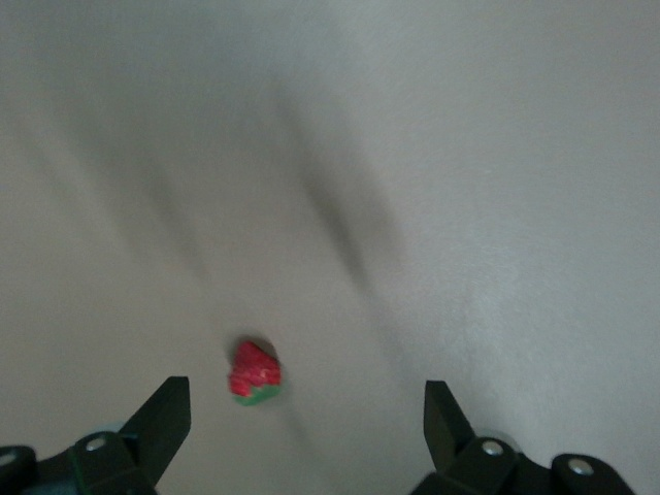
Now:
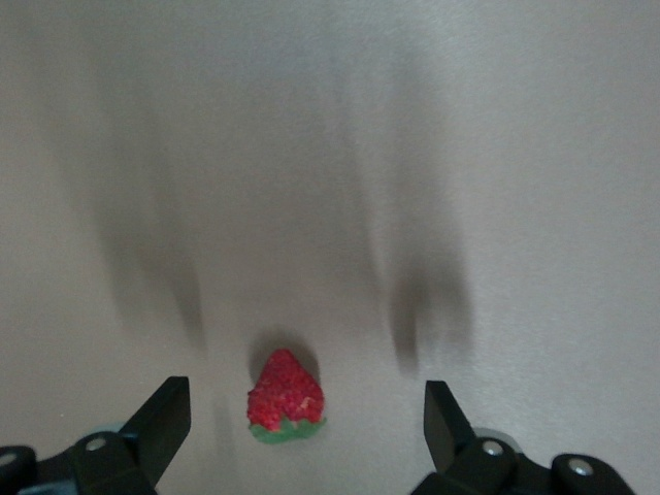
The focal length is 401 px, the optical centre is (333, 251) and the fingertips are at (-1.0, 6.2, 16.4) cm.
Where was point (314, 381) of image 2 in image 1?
[269, 356]
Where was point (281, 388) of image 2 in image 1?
[245, 368]
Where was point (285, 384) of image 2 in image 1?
[248, 364]
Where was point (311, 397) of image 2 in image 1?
[266, 368]
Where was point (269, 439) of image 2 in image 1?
[247, 401]
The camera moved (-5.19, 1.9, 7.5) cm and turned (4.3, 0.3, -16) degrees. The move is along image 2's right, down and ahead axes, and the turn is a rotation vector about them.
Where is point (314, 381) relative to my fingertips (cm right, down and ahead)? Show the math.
Match in image 1: (269, 356)
Lens distortion: small
With the camera's turn undone = (269, 356) rotated by (-4.3, -0.3, 16) degrees = (234, 366)
Disparity in x = 234 − 314 = -80 px
Pixels from centre = 234 − 333 = -99 px
Depth = (focal length × move right − pixels from centre × move ahead) / disparity = (401 × (-5.19) − (-99) × 7.5) / (-80) = (-2081.19 − (-742.5)) / (-80) = -1338.69 / (-80) = 16.7 cm
Right of the camera = (x − centre x) × depth / focal length = (314 − 333) × 16.7 / 401 = -0.8 cm
Down from the camera = (y − centre y) × depth / focal length = (381 − 251) × 16.7 / 401 = 5.4 cm
Offset = (right, down, depth) − fingertips = (-0.8, 5.4, 16.7) − (-1.0, 6.2, 16.4) = (0.2, -0.8, 0.3) cm
Between the fingers? yes
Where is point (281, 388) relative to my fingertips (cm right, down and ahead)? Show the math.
Match in image 1: (245, 368)
Lens distortion: small
With the camera's turn undone = (245, 368) rotated by (-4.3, -0.3, 16) degrees = (207, 371)
Disparity in x = 207 − 281 = -74 px
Pixels from centre = 207 − 333 = -126 px
Depth = (focal length × move right − pixels from centre × move ahead) / disparity = (401 × (-5.19) − (-126) × 7.5) / (-74) = (-2081.19 − (-945)) / (-74) = -1136.19 / (-74) = 15.4 cm
Right of the camera = (x − centre x) × depth / focal length = (281 − 333) × 15.4 / 401 = -2.0 cm
Down from the camera = (y − centre y) × depth / focal length = (388 − 251) × 15.4 / 401 = 5.3 cm
Offset = (right, down, depth) − fingertips = (-2.0, 5.3, 15.4) − (-1.0, 6.2, 16.4) = (-1.0, -0.9, -1.0) cm
Between the fingers? maybe
